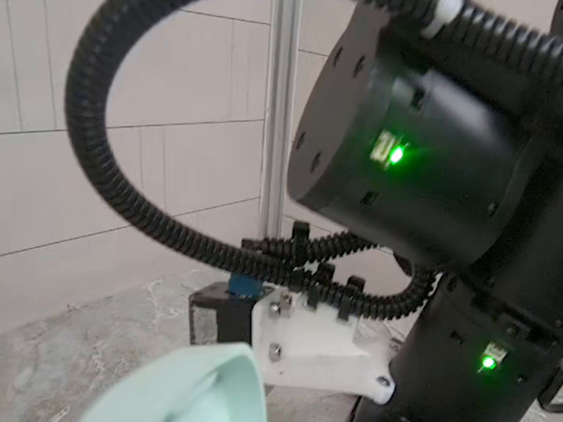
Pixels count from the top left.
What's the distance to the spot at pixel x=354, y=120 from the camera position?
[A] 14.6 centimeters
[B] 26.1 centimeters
[A]
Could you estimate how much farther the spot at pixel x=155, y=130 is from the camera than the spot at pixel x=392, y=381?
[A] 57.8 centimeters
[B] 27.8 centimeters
[A]
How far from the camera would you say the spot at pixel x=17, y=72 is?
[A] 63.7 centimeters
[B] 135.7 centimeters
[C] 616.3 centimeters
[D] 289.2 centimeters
[A]
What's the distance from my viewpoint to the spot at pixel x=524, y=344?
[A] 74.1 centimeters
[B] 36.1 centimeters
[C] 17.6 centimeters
[C]
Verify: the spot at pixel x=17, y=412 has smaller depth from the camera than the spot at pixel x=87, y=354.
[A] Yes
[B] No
[A]
